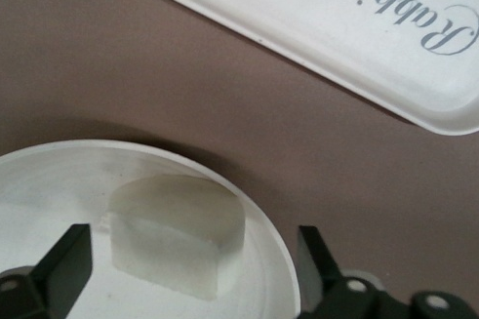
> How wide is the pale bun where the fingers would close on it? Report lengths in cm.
6.1 cm
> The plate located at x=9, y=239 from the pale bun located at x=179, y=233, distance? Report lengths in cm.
9.3 cm
